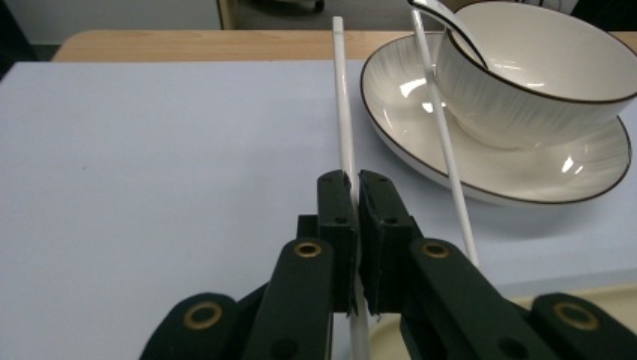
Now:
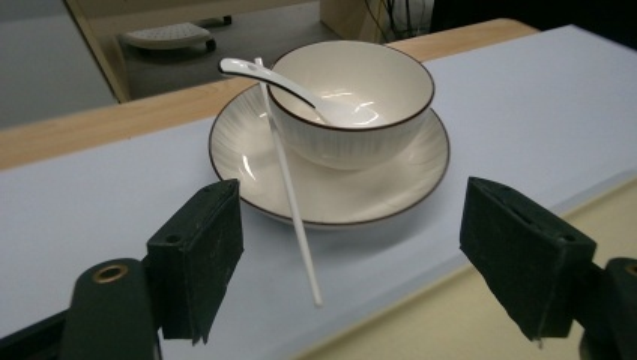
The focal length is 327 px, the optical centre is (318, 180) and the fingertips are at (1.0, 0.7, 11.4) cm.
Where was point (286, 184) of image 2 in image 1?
[443, 139]
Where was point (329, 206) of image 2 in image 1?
[472, 177]
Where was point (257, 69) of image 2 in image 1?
[444, 9]
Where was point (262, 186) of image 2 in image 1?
[399, 137]
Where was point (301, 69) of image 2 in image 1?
[477, 27]
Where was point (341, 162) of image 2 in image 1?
[506, 134]
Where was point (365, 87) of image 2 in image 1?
[540, 65]
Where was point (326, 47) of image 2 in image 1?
[516, 8]
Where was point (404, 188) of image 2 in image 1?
[559, 182]
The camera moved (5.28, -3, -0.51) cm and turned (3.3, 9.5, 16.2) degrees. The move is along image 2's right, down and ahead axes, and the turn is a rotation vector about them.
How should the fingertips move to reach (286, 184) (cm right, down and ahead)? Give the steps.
Match in image 1: (443, 139)
Lens distortion: small
Corrected for the turn = (443, 139) rotated by (-3.3, -9.5, -16.2) degrees = (371, 135)
Shift in x = 371 - 286 = 85 px
Pixels from centre = 371 - 318 = 53 px
Depth = (focal length * move right - pixels from centre * move ahead) / shift = (327 * 5.28 - 53 * (-0.51)) / 85 = (1726.56 - (-27.03)) / 85 = 1753.59 / 85 = 20.6 cm
Right of the camera = (x - centre x) * depth / focal length = (286 - 318) * 20.6 / 327 = -2.0 cm
Down from the camera = (y - centre y) * depth / focal length = (184 - 180) * 20.6 / 327 = 0.3 cm
From the fingertips = (right, down, depth) - fingertips = (-2.0, 0.3, 20.6) - (1.0, 0.7, 11.4) = (-3.0, -0.4, 9.2) cm
Between the fingers? no
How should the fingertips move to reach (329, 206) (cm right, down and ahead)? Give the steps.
Match in image 1: (472, 177)
Lens distortion: small
Corrected for the turn = (472, 177) rotated by (-3.3, -9.5, -16.2) degrees = (407, 162)
Shift in x = 407 - 329 = 78 px
Pixels from centre = 407 - 318 = 89 px
Depth = (focal length * move right - pixels from centre * move ahead) / shift = (327 * 5.28 - 89 * (-0.51)) / 78 = (1726.56 - (-45.39)) / 78 = 1771.95 / 78 = 22.7 cm
Right of the camera = (x - centre x) * depth / focal length = (329 - 318) * 22.7 / 327 = 0.8 cm
Down from the camera = (y - centre y) * depth / focal length = (206 - 180) * 22.7 / 327 = 1.8 cm
From the fingertips = (right, down, depth) - fingertips = (0.8, 1.8, 22.7) - (1.0, 0.7, 11.4) = (-0.2, 1.1, 11.3) cm
Between the fingers? no
